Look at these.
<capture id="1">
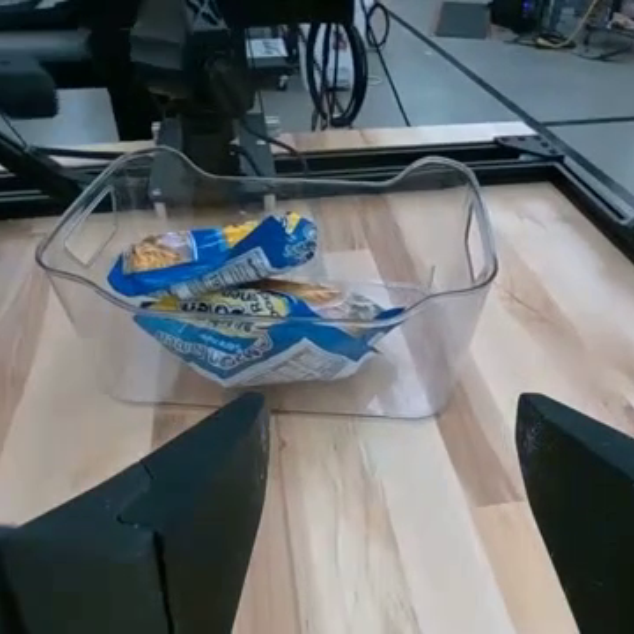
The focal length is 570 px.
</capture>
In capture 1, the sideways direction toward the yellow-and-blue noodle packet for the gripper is left.
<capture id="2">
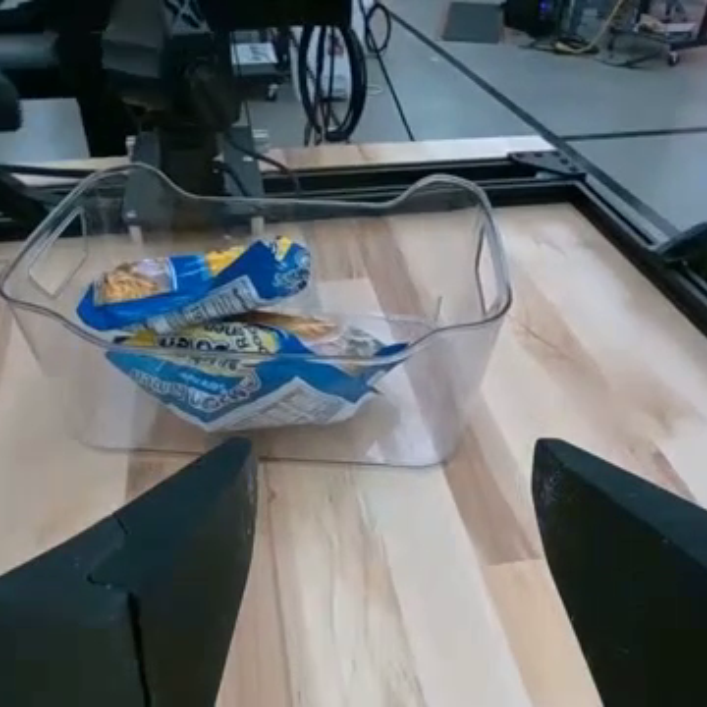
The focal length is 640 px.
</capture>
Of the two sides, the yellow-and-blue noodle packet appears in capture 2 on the left.
